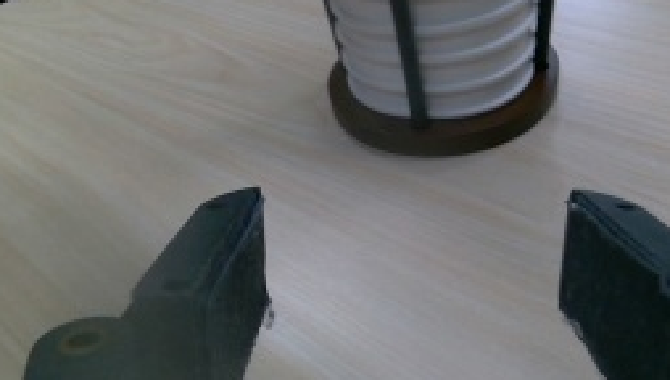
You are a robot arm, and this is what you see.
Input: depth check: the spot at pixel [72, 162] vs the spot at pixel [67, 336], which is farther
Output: the spot at pixel [72, 162]
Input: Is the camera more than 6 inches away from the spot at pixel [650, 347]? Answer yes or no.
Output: no
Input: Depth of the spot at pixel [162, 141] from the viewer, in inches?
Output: approx. 11.3 inches
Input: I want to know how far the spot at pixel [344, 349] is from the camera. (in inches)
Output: approx. 7.0 inches
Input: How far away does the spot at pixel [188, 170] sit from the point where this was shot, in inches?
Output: approx. 10.4 inches
